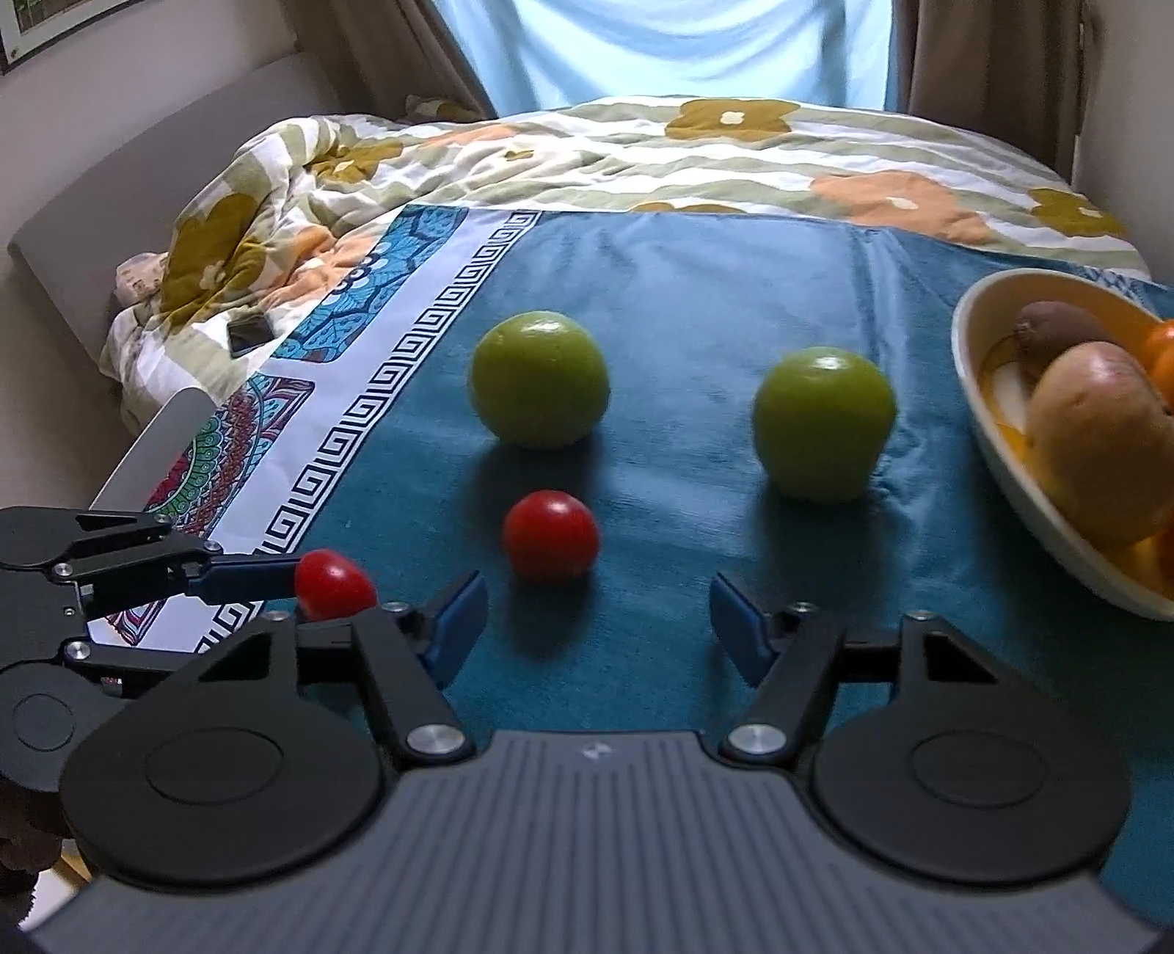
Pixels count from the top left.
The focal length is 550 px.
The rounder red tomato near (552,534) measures 1.3 inches across.
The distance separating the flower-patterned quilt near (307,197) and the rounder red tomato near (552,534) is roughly 43.3 inches.
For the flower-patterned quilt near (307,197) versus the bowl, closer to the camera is the bowl.
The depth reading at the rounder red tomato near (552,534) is 6.8 inches.
